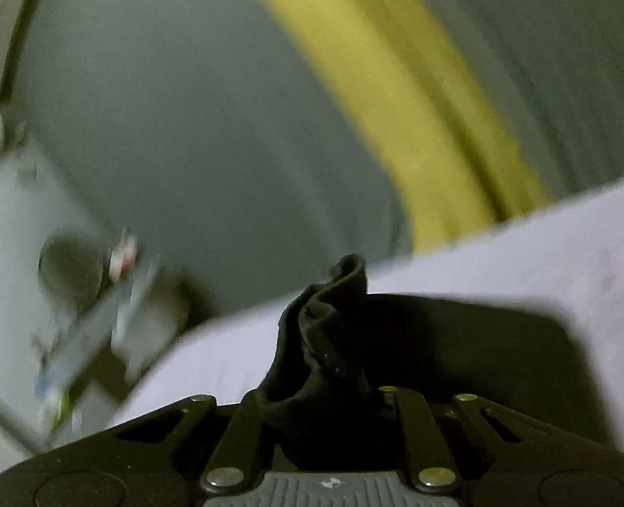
depth of the bedspread near (568, 260) (inches) = 11.8
deeper of the point at (210, 344) and the point at (219, 57) = point at (219, 57)
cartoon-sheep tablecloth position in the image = Not in the image
the point at (452, 72) depth (inches) = 30.9
